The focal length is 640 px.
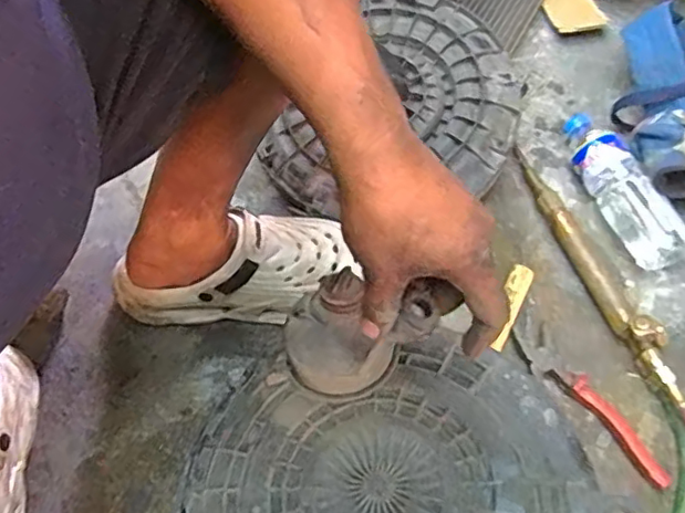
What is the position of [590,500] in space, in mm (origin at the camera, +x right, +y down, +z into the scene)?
(169, 167, 447)

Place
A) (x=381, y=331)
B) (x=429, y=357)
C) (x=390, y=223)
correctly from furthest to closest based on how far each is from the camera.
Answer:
(x=429, y=357), (x=381, y=331), (x=390, y=223)

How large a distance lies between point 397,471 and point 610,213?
0.472 m

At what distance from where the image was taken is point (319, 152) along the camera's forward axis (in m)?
0.764

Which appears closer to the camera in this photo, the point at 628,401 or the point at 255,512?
the point at 255,512

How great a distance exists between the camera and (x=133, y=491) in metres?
0.641

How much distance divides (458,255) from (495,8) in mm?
714

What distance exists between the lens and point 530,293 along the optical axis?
0.752 meters

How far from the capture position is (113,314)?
28.77 inches

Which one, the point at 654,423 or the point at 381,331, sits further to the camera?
the point at 654,423

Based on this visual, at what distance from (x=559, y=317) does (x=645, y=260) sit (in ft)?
0.407

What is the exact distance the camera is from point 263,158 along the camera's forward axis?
78.1 cm

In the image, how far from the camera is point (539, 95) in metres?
0.891

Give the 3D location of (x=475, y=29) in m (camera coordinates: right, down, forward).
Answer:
(0.168, -0.288, 0.812)

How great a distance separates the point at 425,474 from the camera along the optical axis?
18.43 inches

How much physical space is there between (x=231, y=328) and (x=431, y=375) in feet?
0.904

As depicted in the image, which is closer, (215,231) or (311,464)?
(311,464)

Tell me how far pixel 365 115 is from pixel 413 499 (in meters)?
0.273

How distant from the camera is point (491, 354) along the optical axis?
1.731 ft

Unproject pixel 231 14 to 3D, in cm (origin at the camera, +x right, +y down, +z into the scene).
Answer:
(-6.1, -13.4, 35.0)

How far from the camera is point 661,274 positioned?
0.755 meters

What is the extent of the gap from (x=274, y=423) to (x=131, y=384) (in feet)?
0.845

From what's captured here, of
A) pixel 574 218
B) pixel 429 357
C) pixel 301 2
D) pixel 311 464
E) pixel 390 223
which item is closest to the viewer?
pixel 301 2
